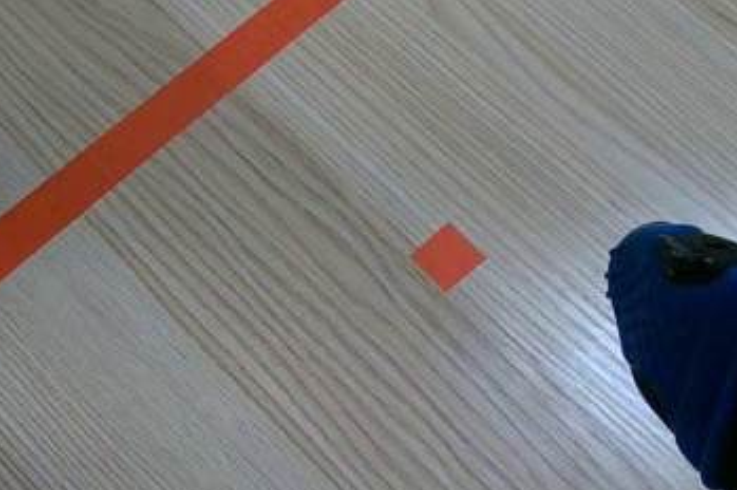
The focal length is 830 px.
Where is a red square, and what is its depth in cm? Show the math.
Location: (448, 254)
Opposite edges: (428, 238), (466, 276)
Size in the image = √((466 - 428)² + (276 - 238)²) = 54 px
Physical size ≈ 1.9 cm
Distance from the camera = focal length · physical size / size in the image = 830 · 1.9 / 54 = 29.2 cm
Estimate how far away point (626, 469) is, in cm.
27.5
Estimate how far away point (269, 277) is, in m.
0.298
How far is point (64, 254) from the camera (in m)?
0.300
